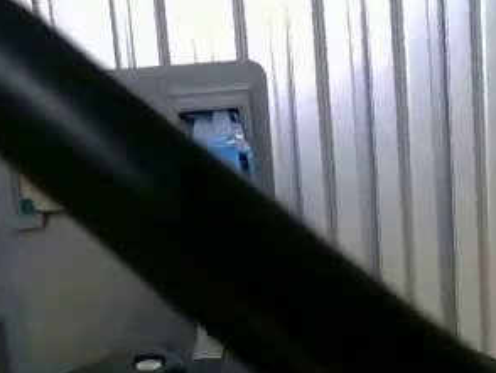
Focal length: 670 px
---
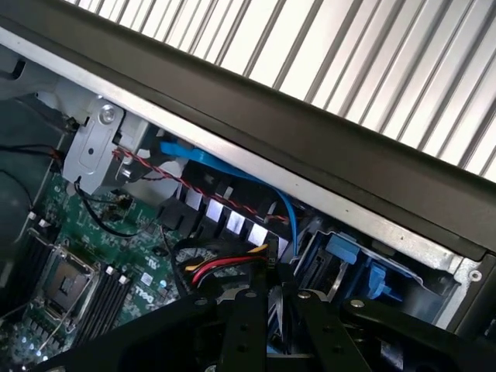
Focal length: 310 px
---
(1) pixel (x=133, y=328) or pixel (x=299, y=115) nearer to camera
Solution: Pixel (x=133, y=328)
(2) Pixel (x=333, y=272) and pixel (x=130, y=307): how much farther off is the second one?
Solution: 19.1 cm
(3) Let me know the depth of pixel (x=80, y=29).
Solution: 20.3 cm
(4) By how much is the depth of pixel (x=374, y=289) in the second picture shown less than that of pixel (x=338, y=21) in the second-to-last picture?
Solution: 16.0 cm
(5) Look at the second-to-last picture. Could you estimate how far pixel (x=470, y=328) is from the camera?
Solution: 37.0 cm
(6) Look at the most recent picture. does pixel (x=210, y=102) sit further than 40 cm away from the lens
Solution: No
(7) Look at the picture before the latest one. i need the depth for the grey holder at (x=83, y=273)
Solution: 34.9 cm
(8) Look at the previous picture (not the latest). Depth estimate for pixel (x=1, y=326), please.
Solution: 35.1 cm
